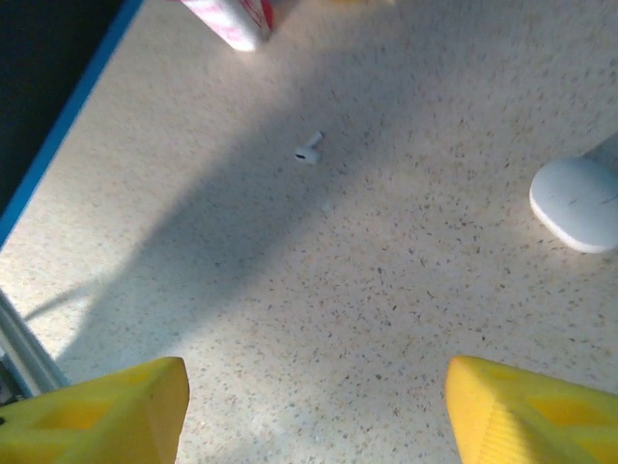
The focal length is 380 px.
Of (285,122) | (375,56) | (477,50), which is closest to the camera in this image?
(477,50)

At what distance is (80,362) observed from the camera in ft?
1.31

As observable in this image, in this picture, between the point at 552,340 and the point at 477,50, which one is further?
the point at 477,50

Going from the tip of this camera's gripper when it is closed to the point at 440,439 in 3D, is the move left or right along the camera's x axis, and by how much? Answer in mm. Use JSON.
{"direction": "right", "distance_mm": 79}

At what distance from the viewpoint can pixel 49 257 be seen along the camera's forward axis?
48.3 centimetres

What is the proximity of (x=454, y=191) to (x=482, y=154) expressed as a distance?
0.110 ft

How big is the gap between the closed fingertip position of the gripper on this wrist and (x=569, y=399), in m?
0.05

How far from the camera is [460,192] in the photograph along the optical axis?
0.27 metres

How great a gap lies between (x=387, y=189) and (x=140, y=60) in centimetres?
42.7

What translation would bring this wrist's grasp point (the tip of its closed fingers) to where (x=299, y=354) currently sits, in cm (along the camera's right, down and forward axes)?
(-0.9, 5.6, 19.7)

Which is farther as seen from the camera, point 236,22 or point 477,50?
point 236,22

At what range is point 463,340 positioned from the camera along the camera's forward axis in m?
0.24

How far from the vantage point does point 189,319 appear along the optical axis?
1.144ft

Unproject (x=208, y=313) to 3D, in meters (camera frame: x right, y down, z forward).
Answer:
(-0.092, 0.070, 0.341)

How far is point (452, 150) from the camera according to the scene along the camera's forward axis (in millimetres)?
281

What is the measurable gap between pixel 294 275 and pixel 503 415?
0.818ft

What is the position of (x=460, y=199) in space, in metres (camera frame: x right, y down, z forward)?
(0.106, -0.026, 0.268)

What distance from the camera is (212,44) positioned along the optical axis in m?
0.45

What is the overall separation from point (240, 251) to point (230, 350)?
8.6 centimetres

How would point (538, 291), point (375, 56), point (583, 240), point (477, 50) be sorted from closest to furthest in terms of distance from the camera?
point (583, 240), point (538, 291), point (477, 50), point (375, 56)

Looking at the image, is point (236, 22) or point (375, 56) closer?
point (375, 56)

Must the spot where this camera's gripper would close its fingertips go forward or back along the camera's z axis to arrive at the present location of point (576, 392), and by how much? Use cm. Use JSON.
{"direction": "back", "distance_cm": 2.3}

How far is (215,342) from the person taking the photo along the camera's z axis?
1.075 feet

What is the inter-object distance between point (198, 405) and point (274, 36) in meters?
0.38

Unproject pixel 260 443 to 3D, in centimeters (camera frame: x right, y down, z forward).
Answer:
(-3.8, 15.6, 28.3)

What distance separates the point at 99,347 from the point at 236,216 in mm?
205

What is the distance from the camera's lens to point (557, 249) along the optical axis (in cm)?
23.2
